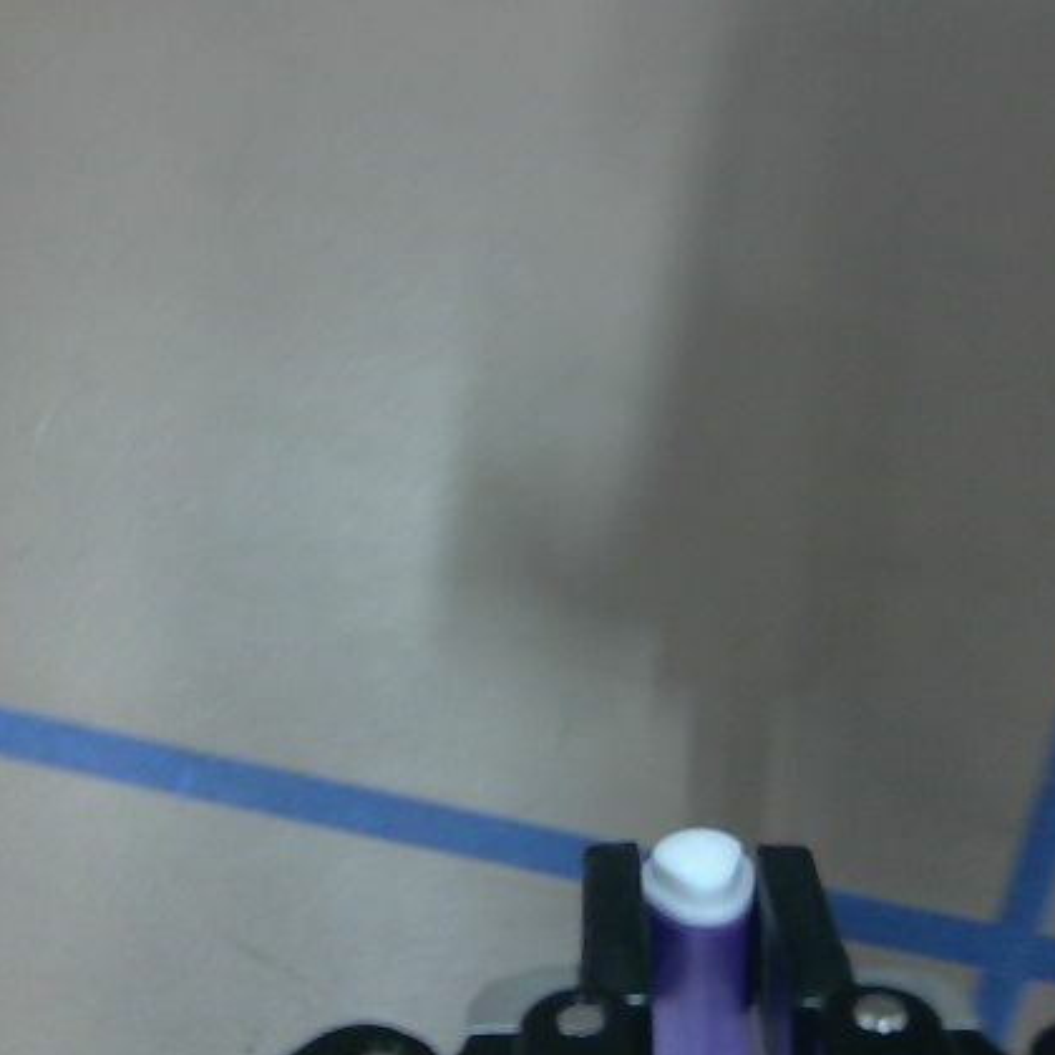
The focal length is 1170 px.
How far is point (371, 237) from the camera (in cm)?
21.4
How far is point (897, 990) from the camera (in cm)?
11.6
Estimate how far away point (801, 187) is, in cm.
21.3
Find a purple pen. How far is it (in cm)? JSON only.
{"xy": [696, 872], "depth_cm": 14.8}
